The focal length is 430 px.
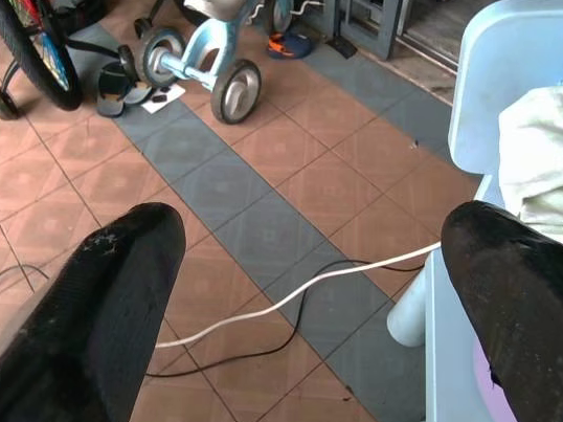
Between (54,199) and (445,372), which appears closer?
(445,372)

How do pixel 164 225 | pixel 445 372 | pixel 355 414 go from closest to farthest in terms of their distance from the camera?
pixel 164 225, pixel 445 372, pixel 355 414

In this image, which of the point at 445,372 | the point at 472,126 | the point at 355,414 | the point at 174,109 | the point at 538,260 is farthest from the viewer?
the point at 174,109

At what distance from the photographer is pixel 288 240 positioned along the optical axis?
99.1cm

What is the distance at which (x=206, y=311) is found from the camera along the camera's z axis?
3.007 feet

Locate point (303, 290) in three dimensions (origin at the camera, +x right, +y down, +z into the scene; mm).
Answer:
(50, 174, 933)

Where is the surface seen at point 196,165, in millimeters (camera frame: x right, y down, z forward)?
(-221, -118, 1109)

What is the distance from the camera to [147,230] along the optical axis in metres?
0.08

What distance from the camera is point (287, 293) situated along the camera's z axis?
93.2cm

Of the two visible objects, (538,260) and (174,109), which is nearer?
(538,260)

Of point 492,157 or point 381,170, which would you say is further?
point 381,170

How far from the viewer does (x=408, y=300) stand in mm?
773

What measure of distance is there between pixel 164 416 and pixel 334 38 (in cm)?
112.2

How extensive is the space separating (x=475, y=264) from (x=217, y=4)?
3.679ft

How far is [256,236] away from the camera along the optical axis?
100.1cm

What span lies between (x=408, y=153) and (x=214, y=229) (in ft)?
1.75

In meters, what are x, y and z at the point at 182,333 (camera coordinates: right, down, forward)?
(-0.206, 0.256, 0.895)

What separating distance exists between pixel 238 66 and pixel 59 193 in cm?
55.4

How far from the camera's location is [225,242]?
1.00 metres

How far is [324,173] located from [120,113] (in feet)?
1.99

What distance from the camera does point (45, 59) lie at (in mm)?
1150

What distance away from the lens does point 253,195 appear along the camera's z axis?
3.466 ft
